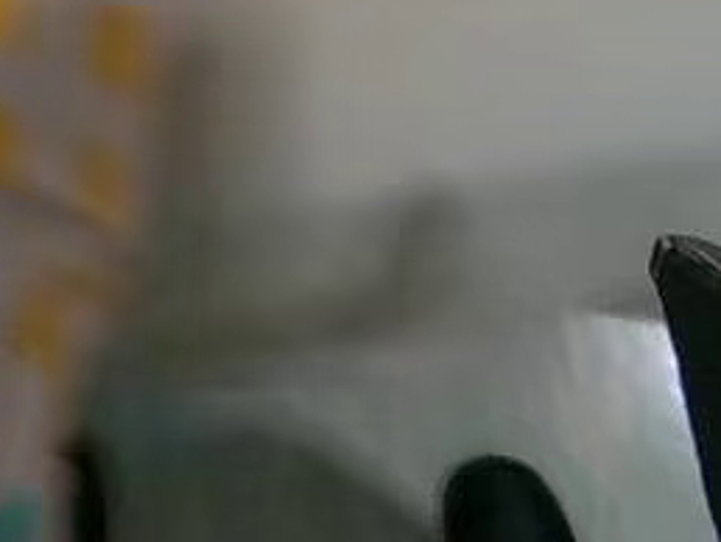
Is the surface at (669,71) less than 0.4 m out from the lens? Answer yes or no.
Yes

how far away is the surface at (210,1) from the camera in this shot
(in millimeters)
Around 218 mm

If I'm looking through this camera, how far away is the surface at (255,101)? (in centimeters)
Around 22.3 cm

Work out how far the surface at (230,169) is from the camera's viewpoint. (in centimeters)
Around 22.6 cm

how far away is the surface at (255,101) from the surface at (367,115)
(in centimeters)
Around 2.3 cm

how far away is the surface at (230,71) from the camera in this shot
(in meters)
Around 0.221 m

